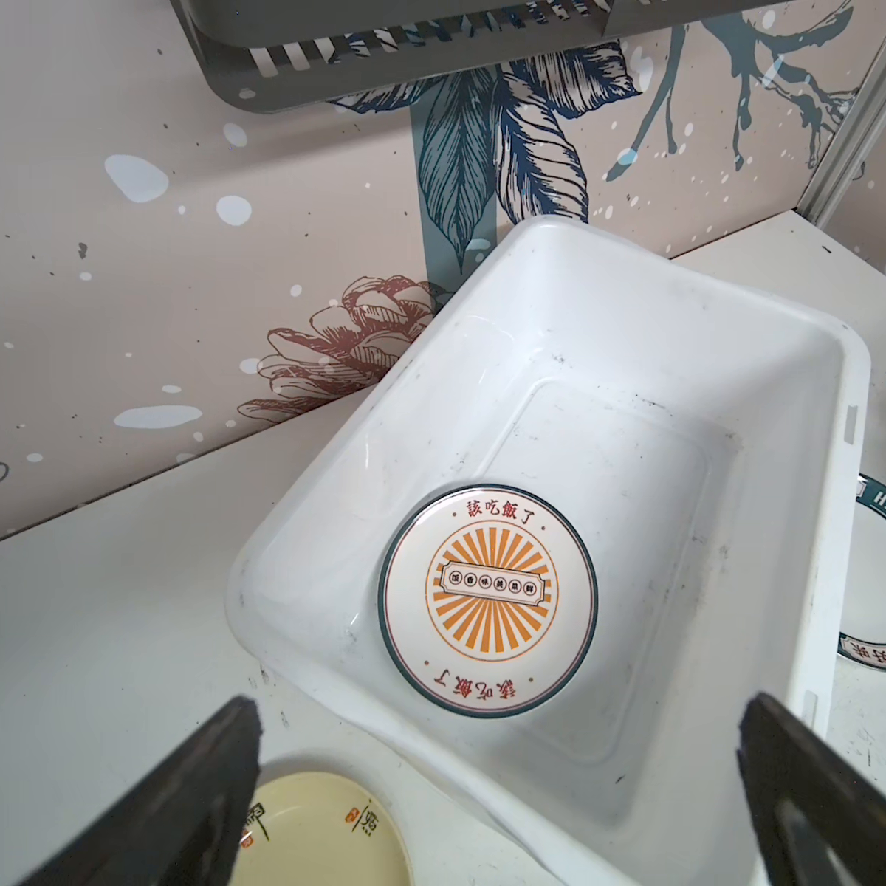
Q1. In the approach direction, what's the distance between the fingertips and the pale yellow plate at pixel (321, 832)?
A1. ~12.5 cm.

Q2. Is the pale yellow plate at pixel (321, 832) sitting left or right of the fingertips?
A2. Left.

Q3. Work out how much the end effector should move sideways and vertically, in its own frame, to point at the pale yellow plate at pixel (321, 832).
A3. 11.5 cm to the left; 28.3 cm down.

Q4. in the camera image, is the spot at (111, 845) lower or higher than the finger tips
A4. Lower.

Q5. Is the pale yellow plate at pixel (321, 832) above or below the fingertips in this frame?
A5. Below.

